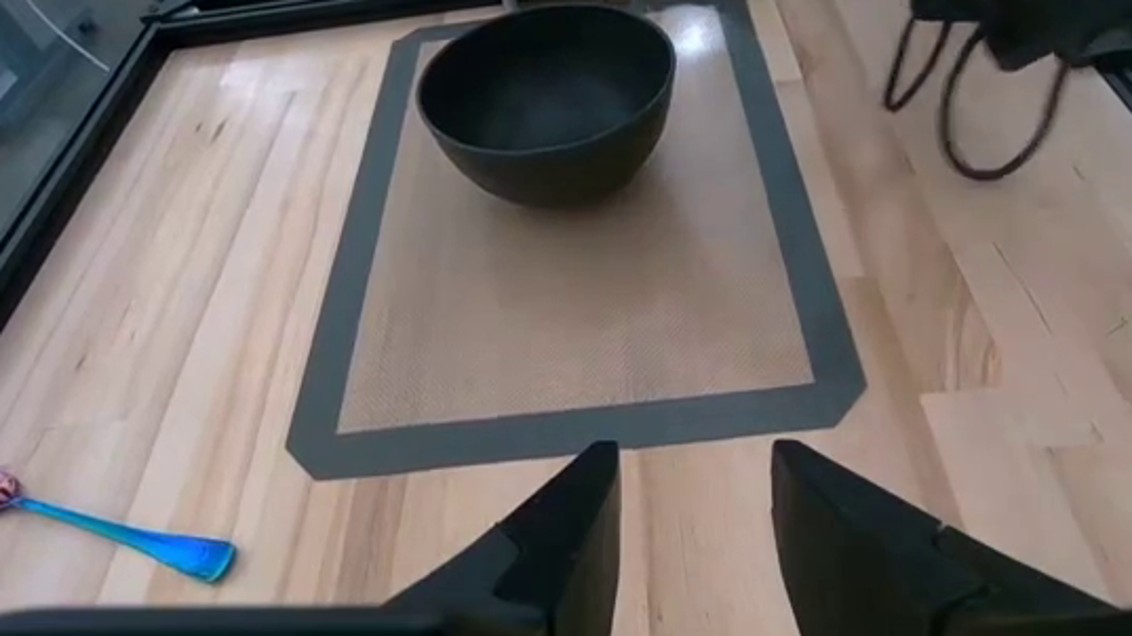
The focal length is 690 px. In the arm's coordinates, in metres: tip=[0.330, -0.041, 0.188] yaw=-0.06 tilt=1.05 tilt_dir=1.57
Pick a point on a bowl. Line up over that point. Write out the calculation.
Bowl: at (549, 100)
Where the gripper would land: below the picture
Offset right in the picture ≈ -0.084 m
Offset up in the picture ≈ 0.368 m
Picture right, in the arm's axes = (cos(yaw), sin(yaw)) = (cos(-0.06), sin(-0.06)) = (0.998, -0.060)
Picture up, in the arm's axes = (-sin(yaw), cos(yaw)) = (0.060, 0.998)
Move = offset right × picture right + offset up × picture up = -0.084 × (0.998, -0.060) + 0.368 × (0.060, 0.998) = (-0.062, 0.372) m
New position = tip + move = (0.330, -0.041) + (-0.062, 0.372) = (0.268, 0.331) m
Distance to move = √((-0.062)² + 0.372²) = 0.377 m
Lined up to begin with (within 0.02 m)? 0.377 ≥ 0.02, so no
